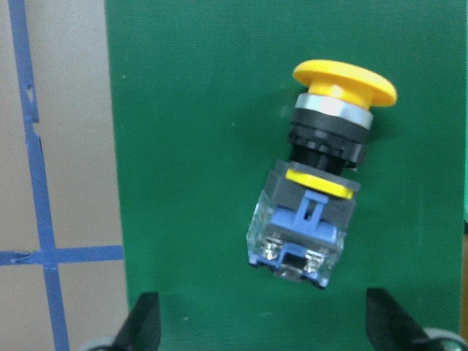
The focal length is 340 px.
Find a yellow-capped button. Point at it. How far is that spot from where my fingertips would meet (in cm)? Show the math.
Where the fingertips would meet: pixel (261, 300), depth ≈ 16.0 cm
Yellow-capped button: pixel (349, 83), depth ≈ 11.7 cm
Forward = object depth - fingertip depth = 11.7 - 16.0 = -4.3 cm
Right of the fingertips ≈ 2.8 cm
Down from the fingertips ≈ -9.1 cm
Straight-line distance = sqrt(forward^2 + right^2 + down^2) = sqrt((-4.3)^2 + 2.8^2 + (-9.1)^2) = 10.4 cm
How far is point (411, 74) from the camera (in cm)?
14.0
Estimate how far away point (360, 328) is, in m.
0.152
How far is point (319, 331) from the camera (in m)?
0.152
